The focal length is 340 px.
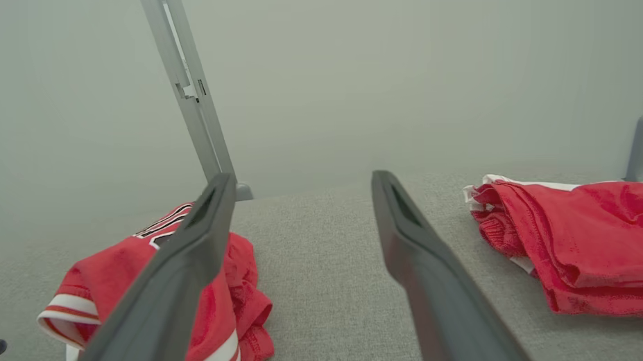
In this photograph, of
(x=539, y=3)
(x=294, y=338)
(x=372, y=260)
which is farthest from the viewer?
(x=539, y=3)

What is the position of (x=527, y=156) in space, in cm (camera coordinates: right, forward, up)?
(47.4, 82.6, 5.7)

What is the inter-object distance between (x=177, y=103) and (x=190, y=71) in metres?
0.082

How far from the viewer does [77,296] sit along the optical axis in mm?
217

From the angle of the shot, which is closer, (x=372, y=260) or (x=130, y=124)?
(x=372, y=260)

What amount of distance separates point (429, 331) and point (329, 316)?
9.00 inches

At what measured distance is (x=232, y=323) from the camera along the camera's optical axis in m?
0.211

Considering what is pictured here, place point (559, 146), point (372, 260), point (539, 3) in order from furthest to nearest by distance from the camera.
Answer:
1. point (559, 146)
2. point (539, 3)
3. point (372, 260)

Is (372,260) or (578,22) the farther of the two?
(578,22)

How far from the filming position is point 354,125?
0.775 meters

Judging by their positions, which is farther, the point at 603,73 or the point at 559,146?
the point at 559,146

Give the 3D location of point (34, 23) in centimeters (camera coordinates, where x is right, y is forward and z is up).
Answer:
(-61.0, 63.8, 33.3)

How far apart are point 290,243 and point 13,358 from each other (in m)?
0.277

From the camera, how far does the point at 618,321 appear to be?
250mm

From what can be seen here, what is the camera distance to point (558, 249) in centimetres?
25.5

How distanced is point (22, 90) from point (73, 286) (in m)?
0.760

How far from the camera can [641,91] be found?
768mm

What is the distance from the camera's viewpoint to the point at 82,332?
0.224m

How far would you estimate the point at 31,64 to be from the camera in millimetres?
676

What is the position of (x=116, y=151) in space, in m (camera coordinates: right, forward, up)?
(-0.495, 0.782, 0.069)

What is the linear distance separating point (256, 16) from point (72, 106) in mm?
477

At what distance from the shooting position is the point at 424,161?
821mm

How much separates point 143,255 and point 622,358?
307 mm
